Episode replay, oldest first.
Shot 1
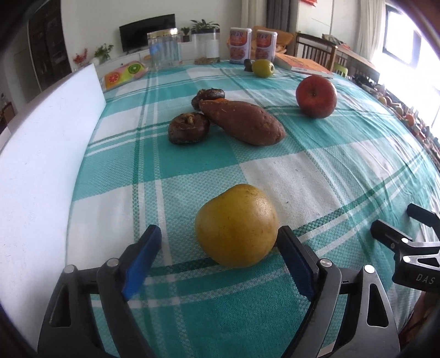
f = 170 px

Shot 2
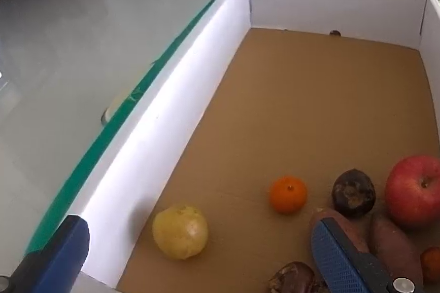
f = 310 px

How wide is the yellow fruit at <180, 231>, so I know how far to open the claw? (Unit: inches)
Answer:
~2.0 inches
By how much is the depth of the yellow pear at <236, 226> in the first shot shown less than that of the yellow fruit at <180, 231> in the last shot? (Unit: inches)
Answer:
6.4 inches
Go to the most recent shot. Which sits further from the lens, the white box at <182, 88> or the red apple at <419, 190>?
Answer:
the white box
